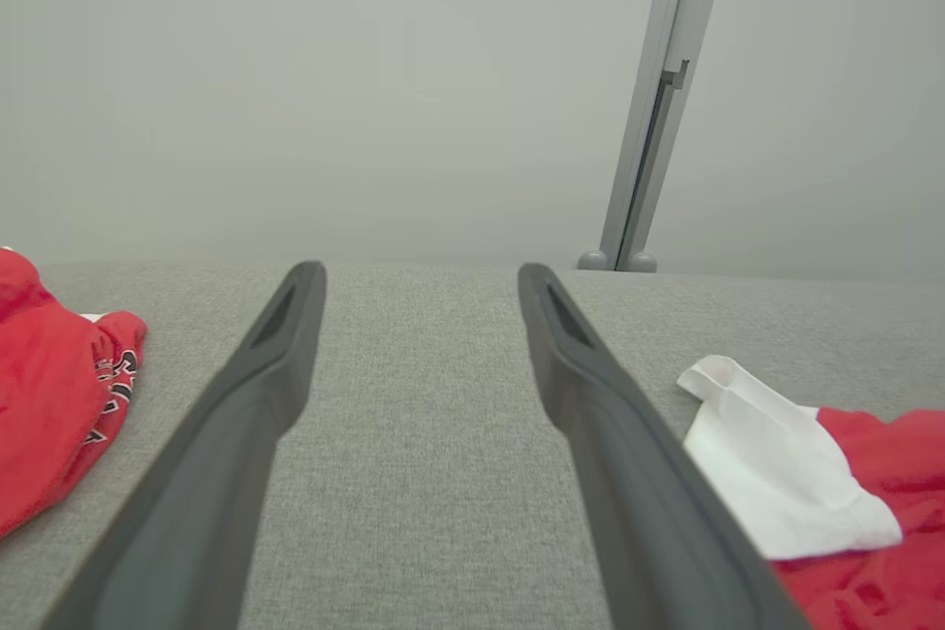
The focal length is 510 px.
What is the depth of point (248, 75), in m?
0.62
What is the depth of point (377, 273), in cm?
40.5
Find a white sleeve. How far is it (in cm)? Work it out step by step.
Location: (768, 464)
Edge pixels: (701, 360), (839, 550)
Span in pixels = √((839 - 701)² + (550 - 360)²) = 235 px
True span ≈ 10.4 cm
Distance = focal length × true span / span in pixels = 510 × 10.4 / 235 = 22.6 cm
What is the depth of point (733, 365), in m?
0.26
